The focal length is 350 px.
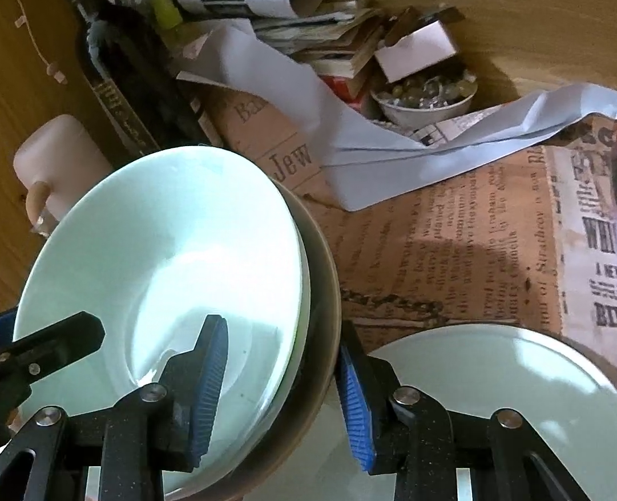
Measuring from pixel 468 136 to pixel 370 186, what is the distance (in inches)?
3.99

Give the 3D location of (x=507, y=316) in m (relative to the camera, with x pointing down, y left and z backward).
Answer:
(0.040, -0.120, -0.186)

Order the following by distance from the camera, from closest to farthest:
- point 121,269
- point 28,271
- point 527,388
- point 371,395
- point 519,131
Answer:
point 371,395 < point 527,388 < point 121,269 < point 519,131 < point 28,271

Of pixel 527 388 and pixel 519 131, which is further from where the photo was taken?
pixel 519 131

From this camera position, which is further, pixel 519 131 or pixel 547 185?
pixel 519 131

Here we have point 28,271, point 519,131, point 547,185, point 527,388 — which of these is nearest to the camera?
point 527,388

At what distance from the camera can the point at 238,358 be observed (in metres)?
0.142

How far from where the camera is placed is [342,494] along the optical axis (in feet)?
0.464

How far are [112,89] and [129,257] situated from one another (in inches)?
5.98

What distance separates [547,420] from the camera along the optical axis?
0.132m

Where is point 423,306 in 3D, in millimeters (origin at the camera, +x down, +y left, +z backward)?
(34, -72, -208)

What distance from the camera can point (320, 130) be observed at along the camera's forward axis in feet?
0.993

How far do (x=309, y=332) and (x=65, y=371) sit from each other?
124 mm

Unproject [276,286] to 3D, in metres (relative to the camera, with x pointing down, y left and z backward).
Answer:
(0.015, 0.013, -0.143)

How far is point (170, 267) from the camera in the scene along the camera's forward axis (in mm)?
173

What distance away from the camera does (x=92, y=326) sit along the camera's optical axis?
0.426 ft

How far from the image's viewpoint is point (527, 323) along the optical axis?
17.9 cm

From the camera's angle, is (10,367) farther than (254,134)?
No

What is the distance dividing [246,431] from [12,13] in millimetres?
405

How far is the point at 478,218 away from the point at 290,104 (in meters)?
0.182

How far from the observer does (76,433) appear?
6.2 centimetres

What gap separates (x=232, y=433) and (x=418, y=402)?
5.0 centimetres

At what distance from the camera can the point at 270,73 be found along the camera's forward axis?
0.274m
